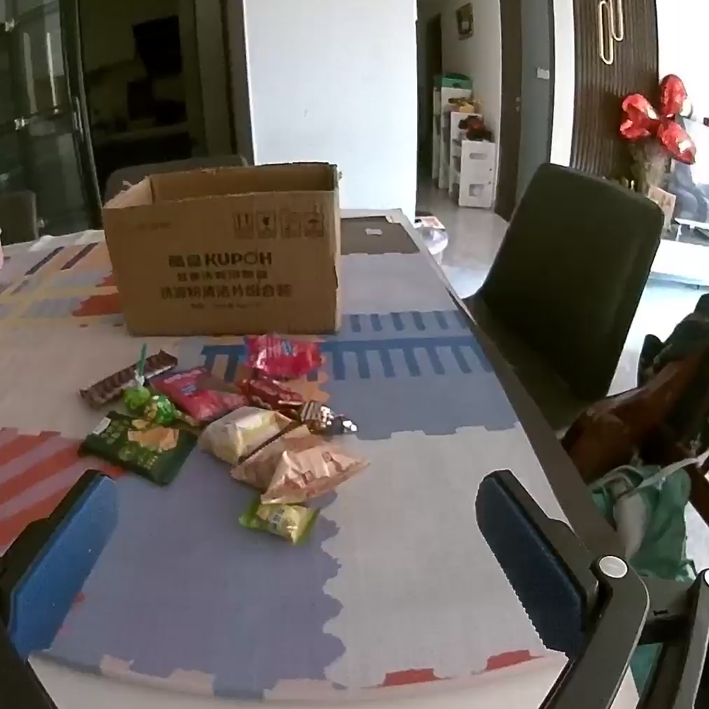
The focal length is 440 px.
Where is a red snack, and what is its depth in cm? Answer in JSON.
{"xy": [285, 358], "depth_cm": 37.6}
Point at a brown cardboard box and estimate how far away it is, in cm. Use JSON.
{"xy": [235, 250], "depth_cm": 39.6}
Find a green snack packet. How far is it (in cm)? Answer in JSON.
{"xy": [133, 444], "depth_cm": 31.0}
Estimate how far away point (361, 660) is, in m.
0.176
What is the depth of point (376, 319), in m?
0.466
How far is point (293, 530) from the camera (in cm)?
24.4
